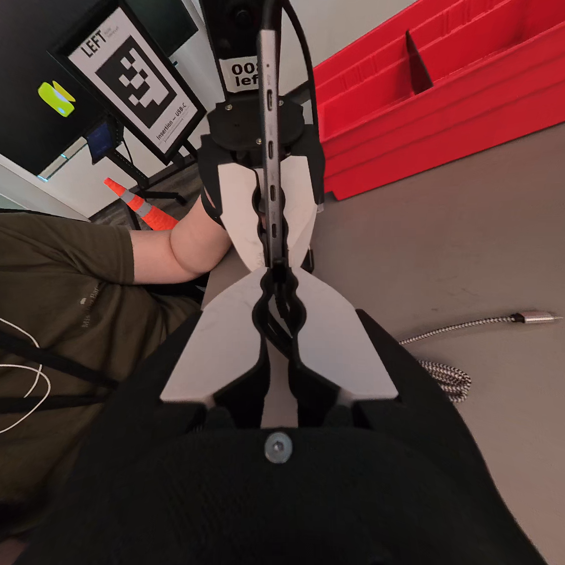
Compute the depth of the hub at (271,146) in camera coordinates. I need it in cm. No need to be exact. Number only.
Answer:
12
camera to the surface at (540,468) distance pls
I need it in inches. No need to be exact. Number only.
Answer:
6
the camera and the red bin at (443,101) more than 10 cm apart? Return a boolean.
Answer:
true
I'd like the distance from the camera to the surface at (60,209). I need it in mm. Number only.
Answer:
3667
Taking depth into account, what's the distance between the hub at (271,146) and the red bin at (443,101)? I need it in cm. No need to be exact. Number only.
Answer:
22
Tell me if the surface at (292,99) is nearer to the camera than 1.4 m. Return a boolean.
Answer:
false
